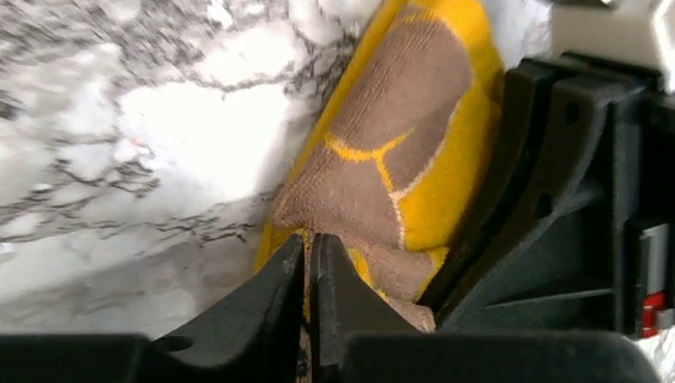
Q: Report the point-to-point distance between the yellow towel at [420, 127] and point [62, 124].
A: The actual distance between the yellow towel at [420, 127] and point [62, 124] is close to 11.9 centimetres.
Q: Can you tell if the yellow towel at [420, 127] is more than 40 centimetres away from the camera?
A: Nope
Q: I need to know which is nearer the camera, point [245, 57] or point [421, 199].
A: In the depth comparison of point [245, 57] and point [421, 199], the closer one is point [245, 57].
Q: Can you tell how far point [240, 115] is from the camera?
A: Point [240, 115] has a depth from the camera of 17.2 centimetres.
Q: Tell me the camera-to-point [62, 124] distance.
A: The z-distance from the camera to point [62, 124] is 14.0 centimetres.
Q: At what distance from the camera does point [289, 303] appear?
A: Point [289, 303] is at a depth of 10.4 centimetres.
